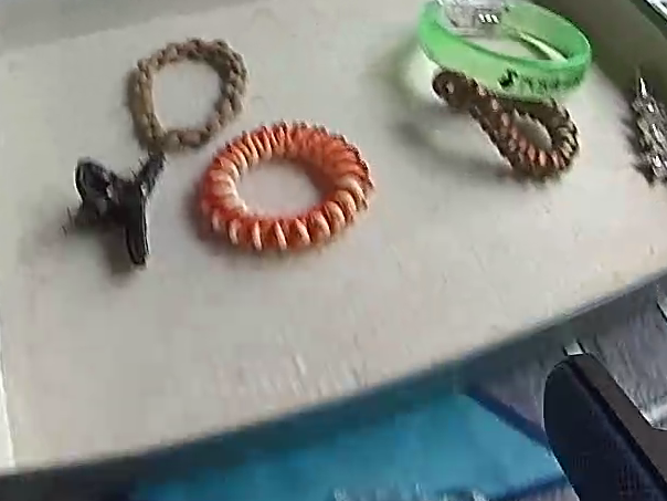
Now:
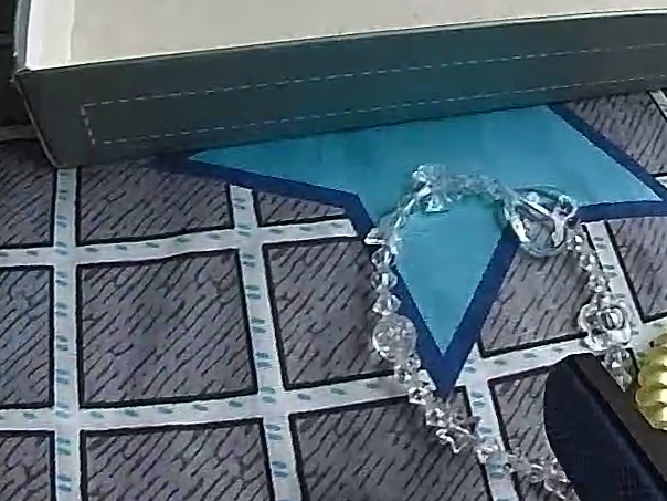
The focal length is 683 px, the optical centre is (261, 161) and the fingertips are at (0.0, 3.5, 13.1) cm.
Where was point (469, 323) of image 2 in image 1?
out of view
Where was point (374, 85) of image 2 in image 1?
[295, 425]
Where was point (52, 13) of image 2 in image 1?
out of view
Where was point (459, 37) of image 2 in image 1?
[365, 393]
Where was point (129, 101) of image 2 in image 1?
[67, 481]
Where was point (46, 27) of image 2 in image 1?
out of view
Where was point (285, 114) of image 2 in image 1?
[215, 454]
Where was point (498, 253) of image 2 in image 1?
out of view
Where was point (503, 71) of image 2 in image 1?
[416, 386]
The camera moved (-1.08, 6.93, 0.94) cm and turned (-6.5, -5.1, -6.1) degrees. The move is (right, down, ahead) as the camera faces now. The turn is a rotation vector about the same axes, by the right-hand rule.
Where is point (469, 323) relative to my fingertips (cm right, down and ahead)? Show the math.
Same point in image 1: out of view, so can't triangulate
Depth ≈ 14.3 cm
Right of the camera ≈ 4.6 cm
Down from the camera ≈ 3.6 cm
From the fingertips = (right, down, depth) − fingertips = (4.6, 3.6, 14.3) − (0.0, 3.5, 13.1) = (4.6, 0.1, 1.2) cm
Would closing now pinch that exact spot? maybe
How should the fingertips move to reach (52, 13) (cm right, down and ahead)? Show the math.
Same point in image 1: out of view, so can't triangulate
Depth ≈ 18.0 cm
Right of the camera ≈ -5.8 cm
Down from the camera ≈ -4.1 cm
From the fingertips = (right, down, depth) − fingertips = (-5.8, -4.1, 18.0) − (0.0, 3.5, 13.1) = (-5.8, -7.6, 4.9) cm
Would closing now pinch that exact spot? no
